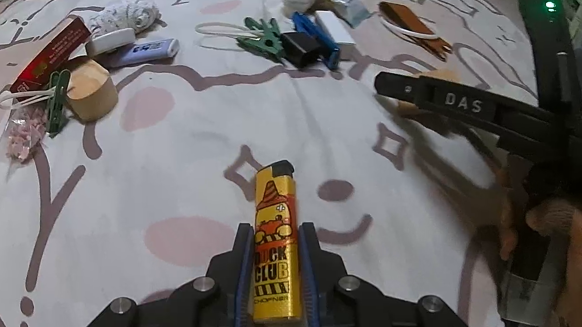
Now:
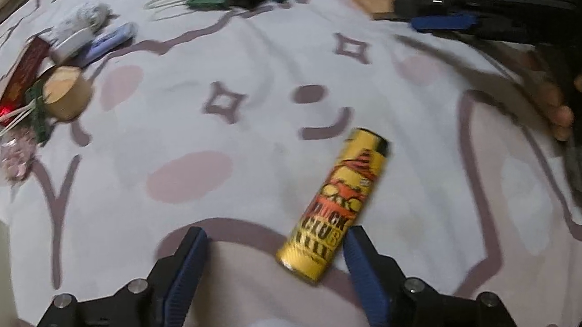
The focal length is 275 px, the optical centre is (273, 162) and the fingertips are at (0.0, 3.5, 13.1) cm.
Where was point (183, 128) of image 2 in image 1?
[200, 187]
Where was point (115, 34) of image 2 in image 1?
[157, 47]
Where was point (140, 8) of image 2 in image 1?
[191, 27]
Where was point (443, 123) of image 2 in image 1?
[452, 255]
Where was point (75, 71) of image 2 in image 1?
[105, 74]
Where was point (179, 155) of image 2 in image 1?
[188, 214]
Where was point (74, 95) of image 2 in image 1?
[97, 102]
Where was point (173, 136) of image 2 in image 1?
[187, 191]
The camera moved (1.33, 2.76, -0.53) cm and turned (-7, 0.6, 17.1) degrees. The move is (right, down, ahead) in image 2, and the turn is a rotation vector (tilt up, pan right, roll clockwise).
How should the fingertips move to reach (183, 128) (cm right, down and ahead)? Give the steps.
Same point in image 1: (200, 187)
Lens distortion: small
Without the rotation = (200, 187) rotated by (7, -0.6, -17.1) degrees = (203, 175)
Disparity in y = 175 − 128 = 47 px
Pixels from centre = 175 − 162 = 13 px
Depth = (focal length × move down − pixels from centre × move ahead) / disparity = (275 × 2.76 − 13 × (-0.53)) / 47 = (759 − (-6.89)) / 47 = 765.89 / 47 = 16.3 cm
Right of the camera ≈ -5.6 cm
Down from the camera ≈ -2.1 cm
From the fingertips = (right, down, depth) − fingertips = (-5.6, -2.1, 16.3) − (0.0, 3.5, 13.1) = (-5.6, -5.6, 3.2) cm
Between the fingers? no
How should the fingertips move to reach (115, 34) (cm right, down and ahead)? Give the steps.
Same point in image 1: (157, 47)
Lens distortion: too large to triangulate
Depth ≈ 20.2 cm
Right of the camera ≈ -14.6 cm
Down from the camera ≈ -11.8 cm
From the fingertips = (right, down, depth) − fingertips = (-14.6, -11.8, 20.2) − (0.0, 3.5, 13.1) = (-14.6, -15.3, 7.1) cm
Between the fingers? no
